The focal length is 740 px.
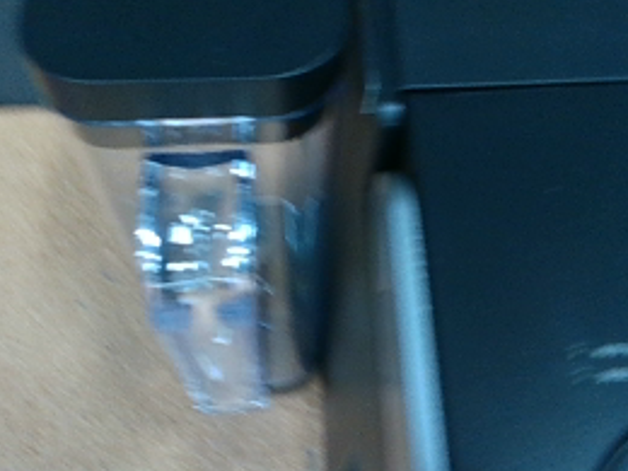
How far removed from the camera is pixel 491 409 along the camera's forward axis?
0.137m

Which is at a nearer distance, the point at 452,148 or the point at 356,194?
the point at 452,148

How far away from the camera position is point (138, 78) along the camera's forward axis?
16.8 centimetres

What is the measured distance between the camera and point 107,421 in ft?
1.434

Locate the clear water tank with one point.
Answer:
(208, 266)

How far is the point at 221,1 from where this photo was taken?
0.584 ft

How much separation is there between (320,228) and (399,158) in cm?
9.1

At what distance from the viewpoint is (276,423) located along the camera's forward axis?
43.9 cm

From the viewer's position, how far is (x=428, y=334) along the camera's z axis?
5.65 inches

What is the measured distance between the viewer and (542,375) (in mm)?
140

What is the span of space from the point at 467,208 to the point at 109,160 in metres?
0.096

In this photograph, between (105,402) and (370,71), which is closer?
(370,71)

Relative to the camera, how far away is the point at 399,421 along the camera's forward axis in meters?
0.150

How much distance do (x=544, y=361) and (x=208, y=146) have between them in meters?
0.099

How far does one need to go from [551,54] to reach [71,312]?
14.55 inches

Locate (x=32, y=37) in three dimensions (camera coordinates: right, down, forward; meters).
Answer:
(-0.064, -0.045, 0.172)

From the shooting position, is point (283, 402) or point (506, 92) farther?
point (283, 402)

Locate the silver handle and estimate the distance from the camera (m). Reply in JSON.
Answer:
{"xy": [402, 363], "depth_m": 0.148}

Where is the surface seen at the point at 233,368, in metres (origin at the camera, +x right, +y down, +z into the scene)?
(-0.026, 0.043, 0.238)
